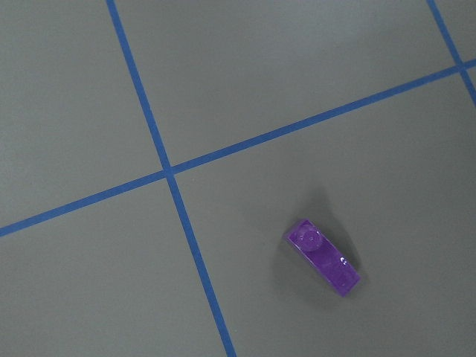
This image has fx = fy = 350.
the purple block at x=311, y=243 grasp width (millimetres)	32
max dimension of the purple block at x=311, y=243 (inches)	3.8
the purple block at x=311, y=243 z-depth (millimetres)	362
